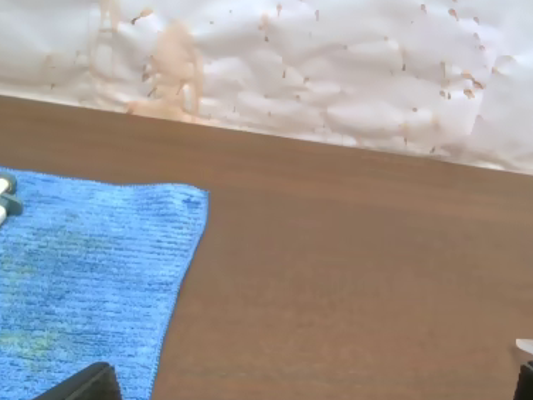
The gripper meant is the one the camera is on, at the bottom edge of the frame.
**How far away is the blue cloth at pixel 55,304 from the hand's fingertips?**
About 27 centimeters

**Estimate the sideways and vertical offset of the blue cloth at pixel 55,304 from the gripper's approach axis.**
18 centimeters left and 11 centimeters down

